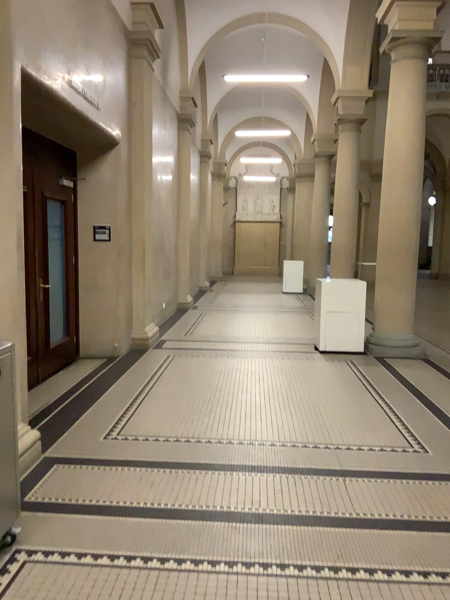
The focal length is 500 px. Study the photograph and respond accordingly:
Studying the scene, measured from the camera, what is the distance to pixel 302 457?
11.4ft

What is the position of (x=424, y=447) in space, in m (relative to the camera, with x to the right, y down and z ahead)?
(1.48, 1.11, 3.71)

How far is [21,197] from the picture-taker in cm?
325

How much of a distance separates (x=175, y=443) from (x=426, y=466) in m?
1.79

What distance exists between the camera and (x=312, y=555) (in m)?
2.39

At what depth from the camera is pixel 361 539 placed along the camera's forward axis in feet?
8.02

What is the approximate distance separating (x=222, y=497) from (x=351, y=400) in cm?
219

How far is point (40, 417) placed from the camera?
421cm

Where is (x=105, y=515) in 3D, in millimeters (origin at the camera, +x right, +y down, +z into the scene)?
(-646, 1166, 2676)

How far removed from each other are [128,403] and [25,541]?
217 centimetres

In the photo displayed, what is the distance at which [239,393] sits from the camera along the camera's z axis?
4.93 m

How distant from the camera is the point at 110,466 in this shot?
3.29 m

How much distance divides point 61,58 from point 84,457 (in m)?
3.30

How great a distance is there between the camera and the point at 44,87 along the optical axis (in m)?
4.03

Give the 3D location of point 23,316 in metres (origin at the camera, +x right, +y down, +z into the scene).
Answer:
(-1.38, 0.12, 3.39)

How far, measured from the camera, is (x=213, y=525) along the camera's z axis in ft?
8.55

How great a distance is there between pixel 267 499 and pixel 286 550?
1.74 feet
